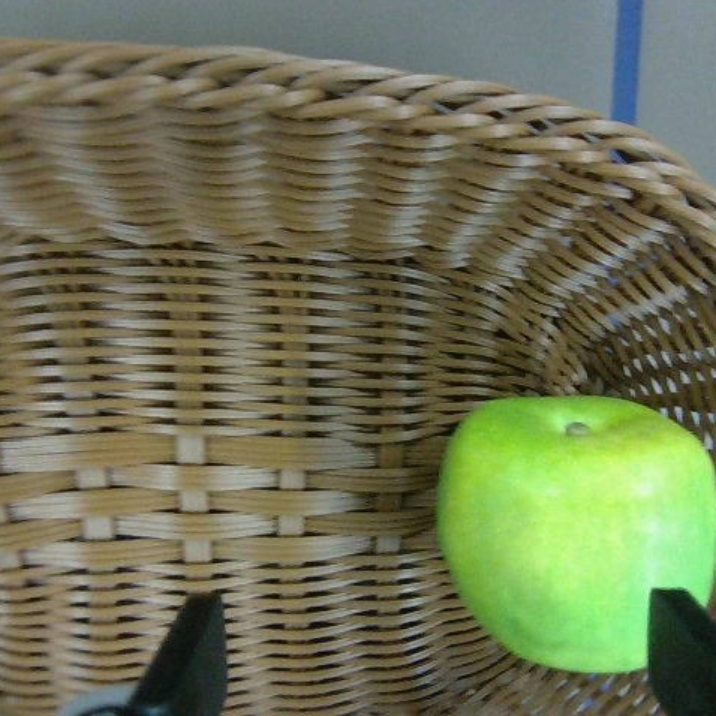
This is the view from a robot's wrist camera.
**what sideways move puts the gripper in line with the green apple (mm)? Use signs: + is right.**
40

**How far must the end effector move forward until its tips are level with the green apple (mm)?**
23

**In image space from the wrist cam, does the gripper go up or down toward the green apple?**
up

